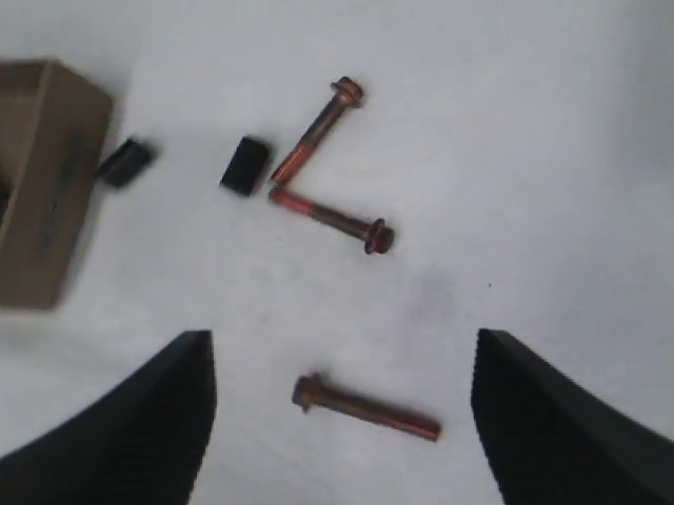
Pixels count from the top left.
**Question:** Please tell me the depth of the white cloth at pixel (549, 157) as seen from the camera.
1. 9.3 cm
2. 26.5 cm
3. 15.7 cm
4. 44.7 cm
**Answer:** 2

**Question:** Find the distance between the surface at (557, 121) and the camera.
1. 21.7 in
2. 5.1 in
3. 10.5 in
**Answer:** 3

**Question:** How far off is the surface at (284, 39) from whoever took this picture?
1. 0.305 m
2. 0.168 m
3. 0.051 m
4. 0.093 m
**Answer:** 1

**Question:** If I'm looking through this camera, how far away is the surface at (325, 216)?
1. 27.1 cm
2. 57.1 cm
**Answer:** 1

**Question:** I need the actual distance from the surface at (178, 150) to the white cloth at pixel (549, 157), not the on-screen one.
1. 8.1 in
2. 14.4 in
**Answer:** 1

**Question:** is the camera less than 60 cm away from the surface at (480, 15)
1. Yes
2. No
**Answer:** 1

